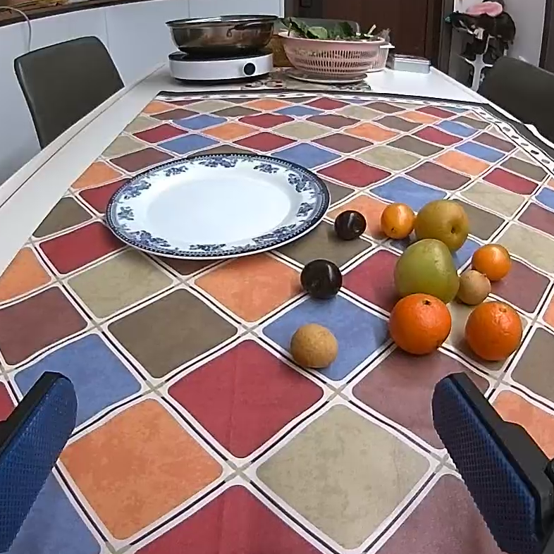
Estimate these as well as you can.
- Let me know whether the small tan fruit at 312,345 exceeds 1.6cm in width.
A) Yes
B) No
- A)
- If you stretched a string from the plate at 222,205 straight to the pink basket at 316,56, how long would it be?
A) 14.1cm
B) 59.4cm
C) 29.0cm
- B)
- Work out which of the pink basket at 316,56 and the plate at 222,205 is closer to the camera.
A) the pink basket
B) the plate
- B)
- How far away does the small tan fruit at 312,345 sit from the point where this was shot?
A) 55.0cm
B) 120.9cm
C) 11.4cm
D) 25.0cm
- D)
